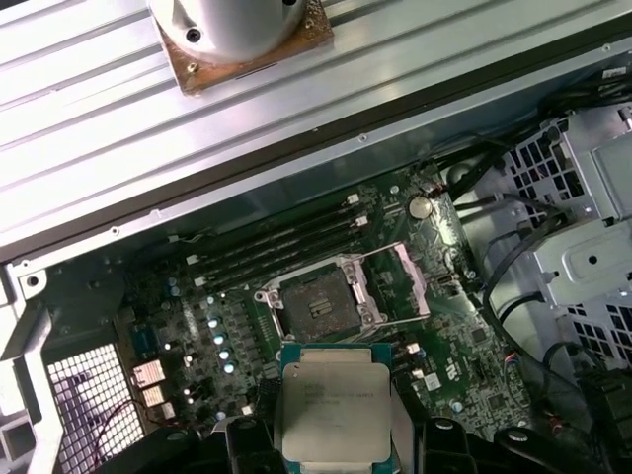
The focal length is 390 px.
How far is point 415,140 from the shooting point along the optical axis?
0.270m

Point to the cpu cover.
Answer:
(414,275)

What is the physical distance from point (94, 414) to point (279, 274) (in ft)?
0.558

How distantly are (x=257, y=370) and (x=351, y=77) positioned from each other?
0.936 ft

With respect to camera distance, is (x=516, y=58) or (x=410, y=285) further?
(x=410, y=285)

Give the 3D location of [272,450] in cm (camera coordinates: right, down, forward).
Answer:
(-1.0, 5.1, 9.5)

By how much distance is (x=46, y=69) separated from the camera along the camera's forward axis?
38.2 cm

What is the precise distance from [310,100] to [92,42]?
225 mm

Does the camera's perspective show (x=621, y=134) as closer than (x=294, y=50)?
Yes

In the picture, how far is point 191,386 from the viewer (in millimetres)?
337

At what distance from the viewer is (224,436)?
11.0 centimetres

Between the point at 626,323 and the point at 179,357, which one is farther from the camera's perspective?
the point at 179,357

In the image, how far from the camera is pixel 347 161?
0.262 meters

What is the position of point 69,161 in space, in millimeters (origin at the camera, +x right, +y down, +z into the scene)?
(-234, -76, 373)

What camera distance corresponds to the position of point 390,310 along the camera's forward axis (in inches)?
13.55

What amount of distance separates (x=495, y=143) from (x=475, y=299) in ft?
0.449

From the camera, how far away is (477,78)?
203 mm

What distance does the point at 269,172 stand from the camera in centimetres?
20.3
